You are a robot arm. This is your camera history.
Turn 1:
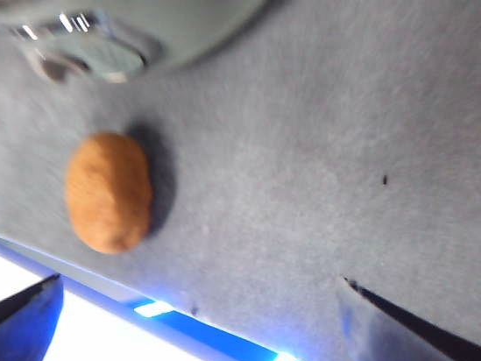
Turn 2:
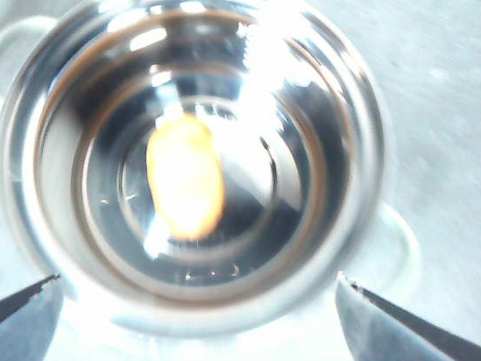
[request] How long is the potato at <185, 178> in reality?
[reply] 0.086 metres.
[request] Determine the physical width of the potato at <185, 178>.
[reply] 0.051 metres.
